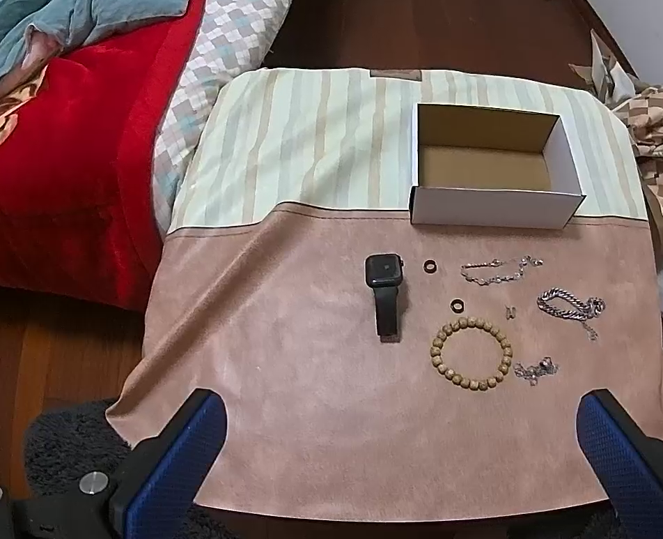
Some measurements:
[request] How far is the table at 325,421 away from the empty box at 493,206? (in inches) Reply in plain English.
[reply] As the crow flies, the table at 325,421 to the empty box at 493,206 is 10.6 inches.
[request] Tell me the distance from the camera to the empty box at 493,206. (in inches) Reply in plain English.
[reply] From the lens, the empty box at 493,206 is about 16.1 inches away.
[request] Identify the one closer to the camera: the table at 325,421 or the spot at 131,238. Reply in plain English.
[reply] Of the table at 325,421 and the spot at 131,238, the lower depth value goes to the table at 325,421.
[request] which of the spot at 489,24 and the spot at 303,171 does the camera see from farther away
Reply in plain English.
[reply] When the spot at 489,24 and the spot at 303,171 are compared by camera distance, the farther is the spot at 489,24.
[request] Is the distance from the camera to the spot at 184,347 greater than the distance to the spot at 398,162? Reply YES or NO.
[reply] NO
[request] How far away from the viewer does the spot at 76,77 sit? (in inches) Reply in plain English.
[reply] Looking through the camera, the spot at 76,77 is about 22.9 inches away.
